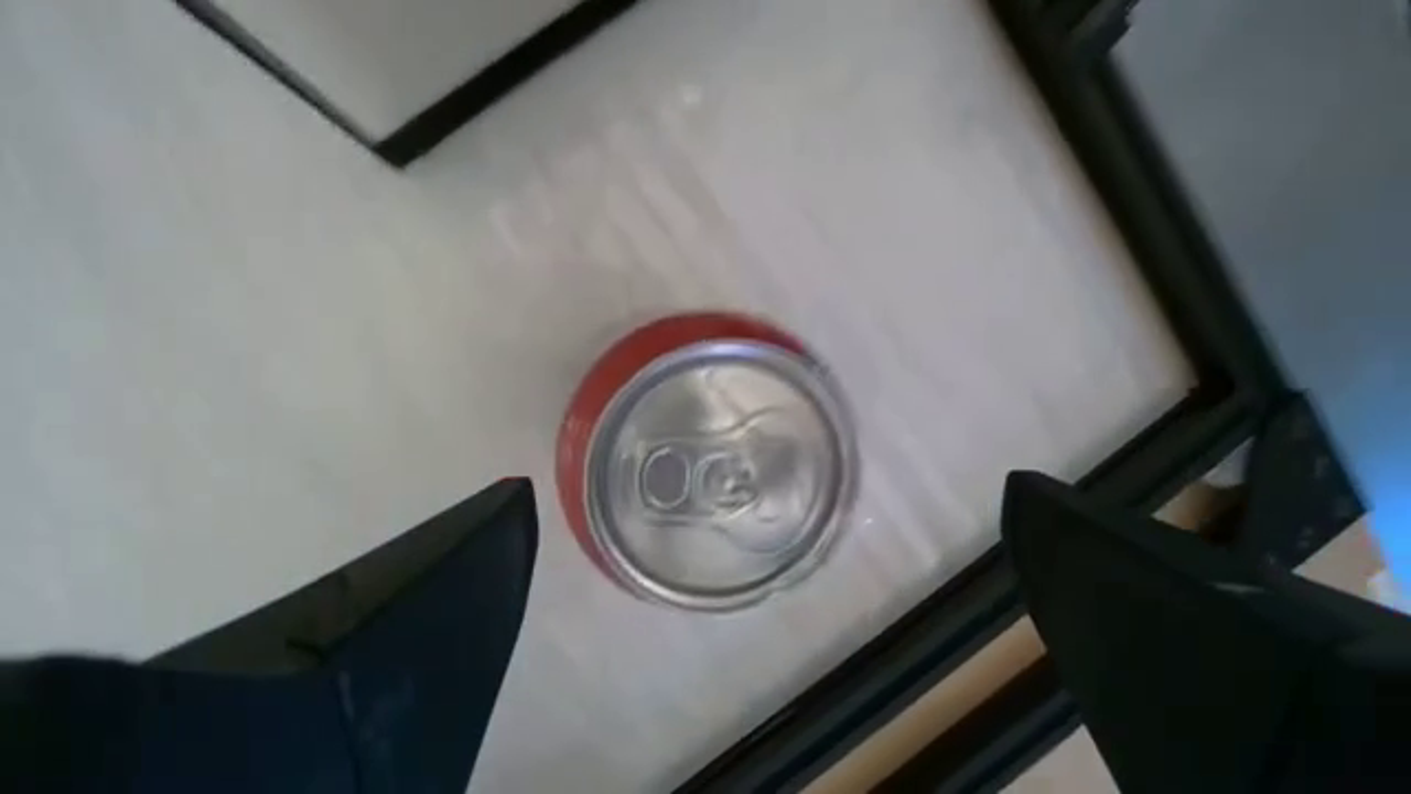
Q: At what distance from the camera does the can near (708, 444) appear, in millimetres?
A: Depth: 140 millimetres.
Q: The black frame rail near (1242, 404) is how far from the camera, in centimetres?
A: Close to 28.9 centimetres.
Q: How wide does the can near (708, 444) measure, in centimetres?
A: Close to 6.1 centimetres.
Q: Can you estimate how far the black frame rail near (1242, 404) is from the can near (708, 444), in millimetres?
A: I'd say 265 millimetres.
